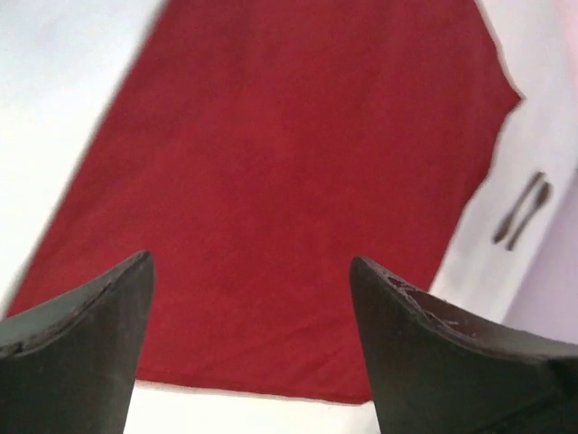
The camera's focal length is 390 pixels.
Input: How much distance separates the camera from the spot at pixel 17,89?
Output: 19.5 cm.
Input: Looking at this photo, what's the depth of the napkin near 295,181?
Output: 34.4 cm.
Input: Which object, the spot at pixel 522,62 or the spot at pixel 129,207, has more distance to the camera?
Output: The spot at pixel 522,62.
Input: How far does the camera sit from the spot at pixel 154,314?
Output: 28.7 cm.
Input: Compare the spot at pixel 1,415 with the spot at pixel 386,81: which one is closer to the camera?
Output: The spot at pixel 1,415.
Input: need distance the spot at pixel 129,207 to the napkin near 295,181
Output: 14.7 cm.
